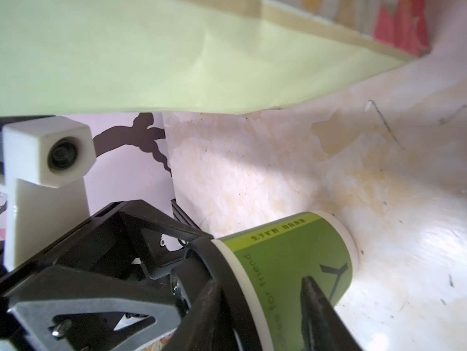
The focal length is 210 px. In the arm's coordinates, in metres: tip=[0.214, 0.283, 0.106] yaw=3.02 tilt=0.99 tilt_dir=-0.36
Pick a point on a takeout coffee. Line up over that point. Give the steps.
Takeout coffee: pixel (292, 260)
Where the gripper would land: (370, 223)
Gap right in the picture: about -0.010 m
Gap up in the picture: about -0.007 m
Picture right, in the arm's axes = (cos(yaw), sin(yaw)) = (cos(3.02), sin(3.02)) = (-0.993, 0.121)
Picture up, in the arm's axes = (-sin(yaw), cos(yaw)) = (-0.121, -0.993)
Move = gap right * picture right + gap up * picture up = -0.010 * (-0.993, 0.121) + (-0.007) * (-0.121, -0.993) = (0.011, 0.006) m
New position = tip + move = (0.214, 0.283) + (0.011, 0.006) = (0.225, 0.289) m
Length of the move = sqrt(0.011^2 + 0.006^2) = 0.013 m
Lined up before the move (within 0.02 m)? 0.013 < 0.02, so yes
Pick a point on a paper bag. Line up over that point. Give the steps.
Paper bag: pixel (132, 57)
Where the gripper would land: (370, 223)
Gap right in the picture: about 0.001 m
Gap up in the picture: about 0.085 m
Picture right, in the arm's axes = (cos(yaw), sin(yaw)) = (cos(3.02), sin(3.02)) = (-0.993, 0.121)
Picture up, in the arm's axes = (-sin(yaw), cos(yaw)) = (-0.121, -0.993)
Move = gap right * picture right + gap up * picture up = 0.001 * (-0.993, 0.121) + 0.085 * (-0.121, -0.993) = (-0.011, -0.084) m
New position = tip + move = (0.214, 0.283) + (-0.011, -0.084) = (0.203, 0.199) m
Length of the move = sqrt((-0.011)^2 + (-0.084)^2) = 0.085 m
Lined up before the move (within 0.02 m)? 0.085 >= 0.02, so no
